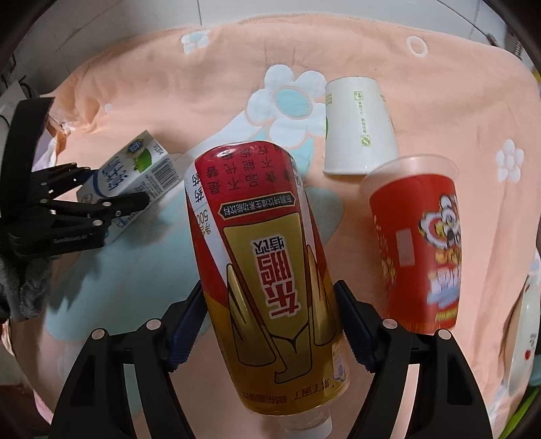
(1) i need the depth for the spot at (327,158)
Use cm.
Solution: 16.9 centimetres
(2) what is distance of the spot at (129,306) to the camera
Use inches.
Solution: 5.6 inches
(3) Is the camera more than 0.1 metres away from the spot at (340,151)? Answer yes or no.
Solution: yes
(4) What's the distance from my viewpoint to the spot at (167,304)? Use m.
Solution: 0.145 metres
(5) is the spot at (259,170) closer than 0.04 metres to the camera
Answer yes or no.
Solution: no
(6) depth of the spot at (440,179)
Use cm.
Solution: 9.9 centimetres
